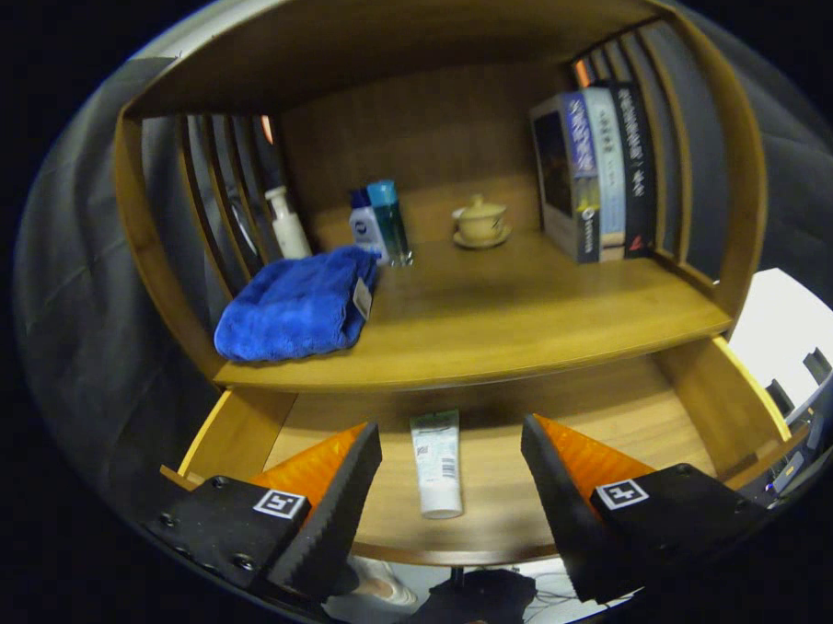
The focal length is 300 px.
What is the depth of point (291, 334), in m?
0.261
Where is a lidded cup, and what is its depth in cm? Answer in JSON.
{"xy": [480, 222], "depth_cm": 42.8}
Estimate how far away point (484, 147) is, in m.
0.449
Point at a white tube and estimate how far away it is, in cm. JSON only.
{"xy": [438, 464], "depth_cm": 24.7}
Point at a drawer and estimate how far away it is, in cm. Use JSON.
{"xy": [494, 524], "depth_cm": 19.9}
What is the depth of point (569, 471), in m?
0.085
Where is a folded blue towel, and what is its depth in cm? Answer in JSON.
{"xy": [297, 309], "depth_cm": 27.3}
